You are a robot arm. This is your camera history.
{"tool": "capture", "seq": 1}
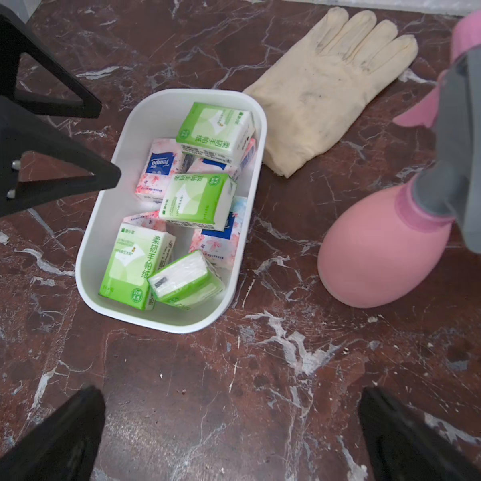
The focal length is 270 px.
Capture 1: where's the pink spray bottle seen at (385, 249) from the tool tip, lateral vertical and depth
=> Right: 10.1 cm; up: 0.3 cm; forward: 9.7 cm
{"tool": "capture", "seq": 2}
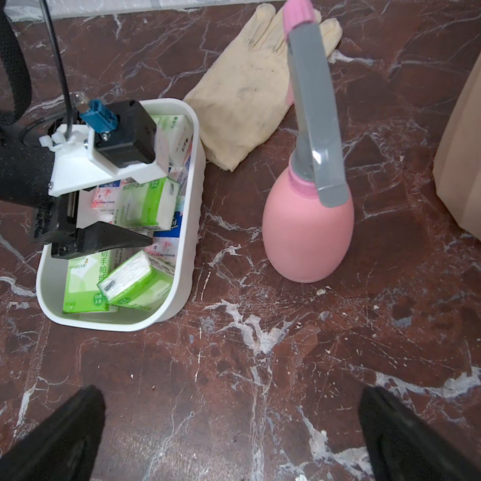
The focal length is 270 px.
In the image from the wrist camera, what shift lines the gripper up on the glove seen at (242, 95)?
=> Right: 1.1 cm; up: 9.0 cm
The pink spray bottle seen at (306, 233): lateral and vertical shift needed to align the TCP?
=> Right: 5.3 cm; up: 0.5 cm
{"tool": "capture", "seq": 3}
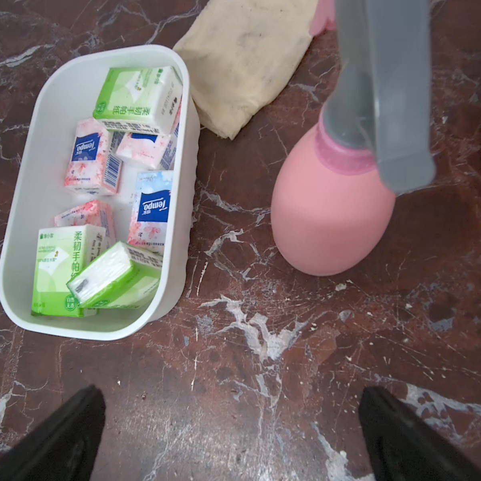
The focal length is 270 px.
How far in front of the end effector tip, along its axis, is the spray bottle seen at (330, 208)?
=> Approximately 6.7 cm
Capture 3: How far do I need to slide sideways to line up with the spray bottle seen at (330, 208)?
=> Right: 4.9 cm
